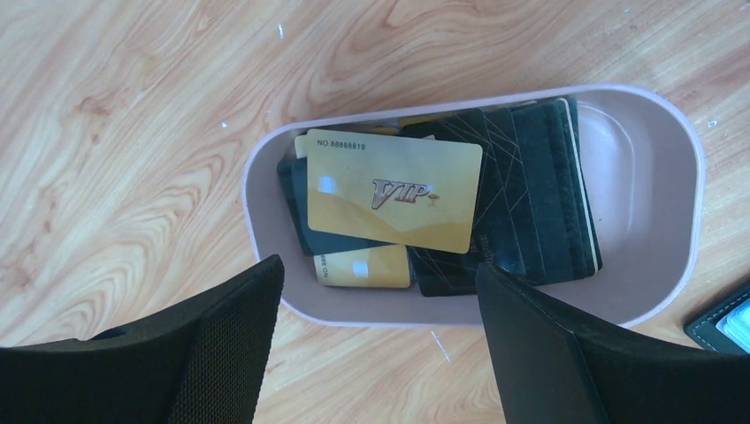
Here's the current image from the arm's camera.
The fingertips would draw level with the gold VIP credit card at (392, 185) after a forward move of 5.0 centimetres.
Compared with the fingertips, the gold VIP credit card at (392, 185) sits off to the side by 0.5 centimetres to the right.
